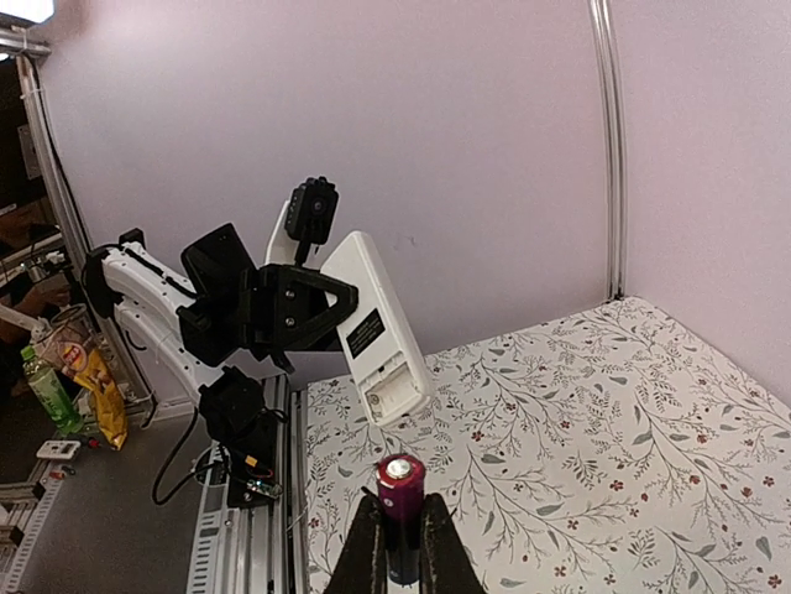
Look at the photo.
<question>Relative to where the hand is now, is the dark label left or right?</question>
<answer>left</answer>
<question>I'd like the distance from the camera to the dark label. Spell it out.</question>
<answer>twenty-seven centimetres</answer>
